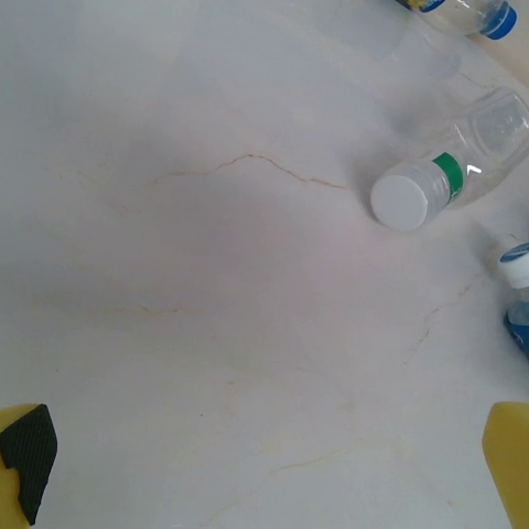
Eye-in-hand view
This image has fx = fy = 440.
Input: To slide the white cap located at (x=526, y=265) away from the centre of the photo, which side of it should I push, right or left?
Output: left
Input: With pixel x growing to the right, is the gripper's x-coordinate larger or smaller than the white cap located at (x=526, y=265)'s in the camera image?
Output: smaller
